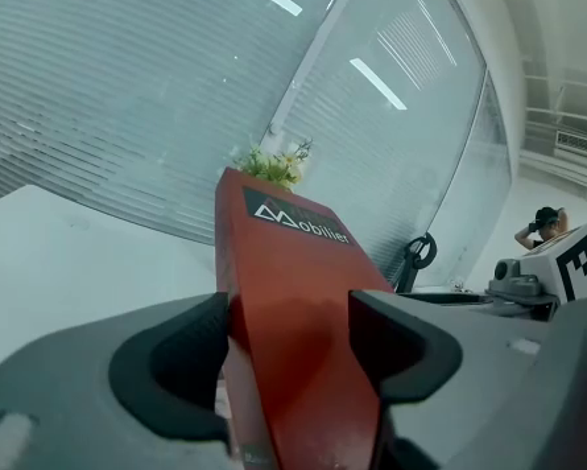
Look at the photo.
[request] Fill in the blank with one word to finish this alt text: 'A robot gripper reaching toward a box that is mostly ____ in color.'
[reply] Red
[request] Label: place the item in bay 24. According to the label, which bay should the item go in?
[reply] The item should go in bay 24.
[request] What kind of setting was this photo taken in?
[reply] A bright indoor room with glass panels
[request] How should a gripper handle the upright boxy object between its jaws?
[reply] Close the jaws gently on its two sides and keep it upright while lifting.
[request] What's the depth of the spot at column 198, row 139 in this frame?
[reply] approximately 42 centimeters
